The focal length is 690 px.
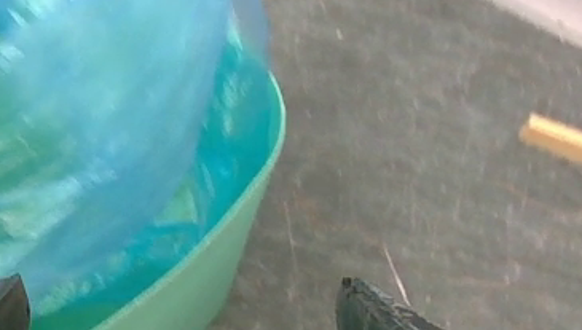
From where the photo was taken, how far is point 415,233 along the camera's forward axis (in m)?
0.60

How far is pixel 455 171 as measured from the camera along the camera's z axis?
63.2cm

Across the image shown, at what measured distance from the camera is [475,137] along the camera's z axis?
0.65 metres

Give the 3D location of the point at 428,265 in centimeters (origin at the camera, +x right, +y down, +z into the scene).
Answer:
(11.1, 8.4, 58.7)

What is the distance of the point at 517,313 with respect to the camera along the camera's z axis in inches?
22.75

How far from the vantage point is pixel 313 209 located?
0.60 m

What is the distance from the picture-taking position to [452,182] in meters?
0.63

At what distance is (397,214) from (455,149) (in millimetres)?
87

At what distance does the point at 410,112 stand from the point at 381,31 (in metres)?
0.09

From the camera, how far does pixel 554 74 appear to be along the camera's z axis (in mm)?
696

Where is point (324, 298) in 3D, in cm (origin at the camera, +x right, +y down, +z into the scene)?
(2.5, 10.9, 56.1)

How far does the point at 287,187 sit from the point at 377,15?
21.1cm

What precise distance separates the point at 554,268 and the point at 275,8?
34.6cm

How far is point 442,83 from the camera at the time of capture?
26.56 inches

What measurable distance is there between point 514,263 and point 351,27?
26.6 cm

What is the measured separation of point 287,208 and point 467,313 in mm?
168

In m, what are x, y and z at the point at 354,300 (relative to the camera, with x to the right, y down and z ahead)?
(0.012, 0.027, 0.136)

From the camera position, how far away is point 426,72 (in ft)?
2.23
